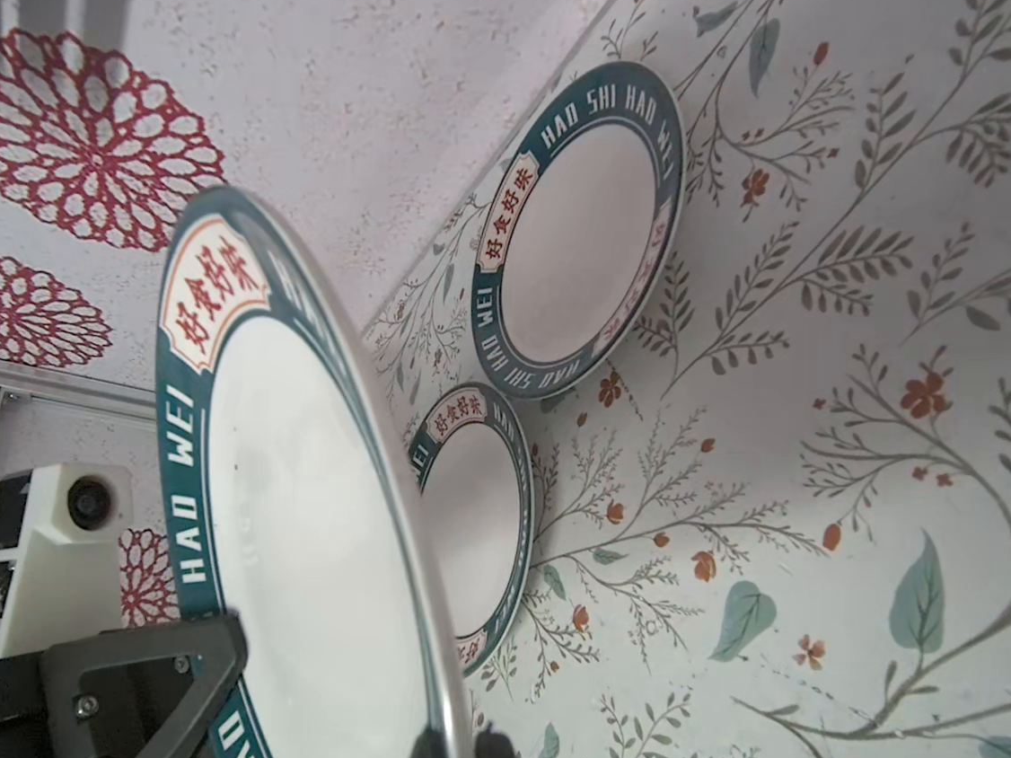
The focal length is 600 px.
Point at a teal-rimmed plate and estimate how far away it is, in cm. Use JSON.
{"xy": [469, 459], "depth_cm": 41.5}
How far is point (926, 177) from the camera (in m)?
0.203
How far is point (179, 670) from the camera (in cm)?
23.7
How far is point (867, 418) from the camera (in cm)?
20.4
